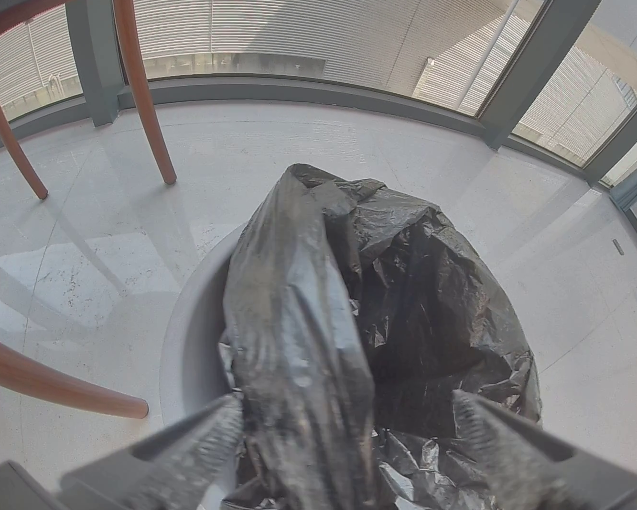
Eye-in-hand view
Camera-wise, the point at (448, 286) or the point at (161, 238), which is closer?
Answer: The point at (448, 286) is nearer the lens.
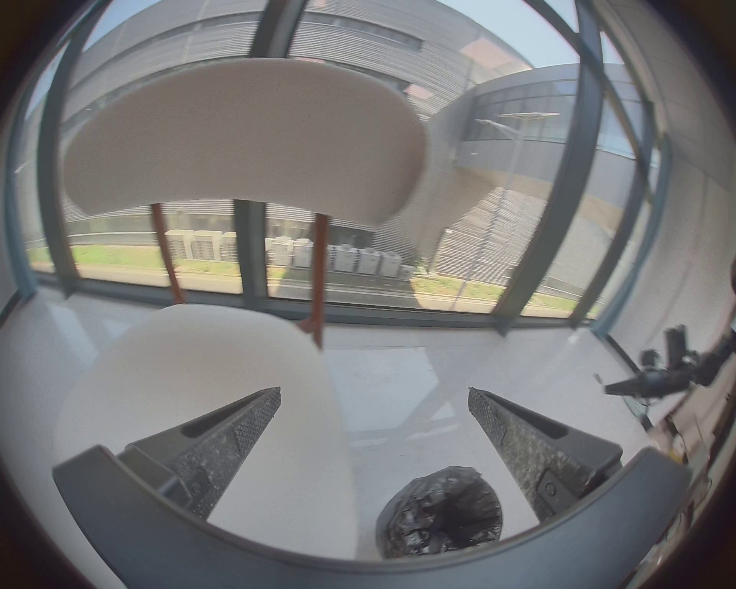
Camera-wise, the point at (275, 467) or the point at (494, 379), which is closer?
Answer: The point at (275, 467) is nearer the lens.
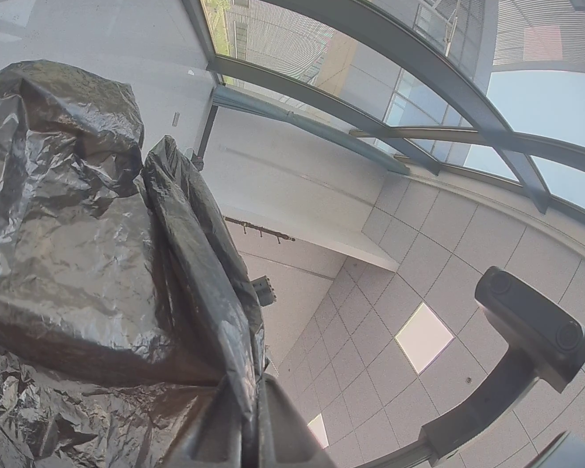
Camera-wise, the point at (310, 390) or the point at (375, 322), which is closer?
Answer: The point at (375, 322) is nearer the lens.
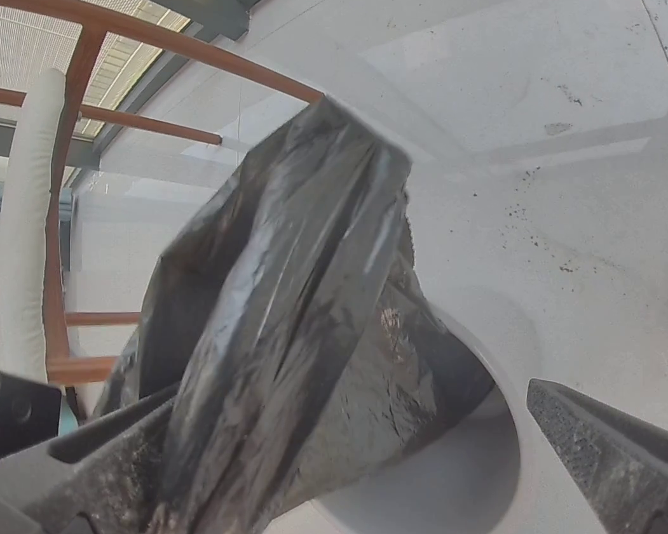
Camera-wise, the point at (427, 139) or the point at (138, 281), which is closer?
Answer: The point at (427, 139) is nearer the lens.
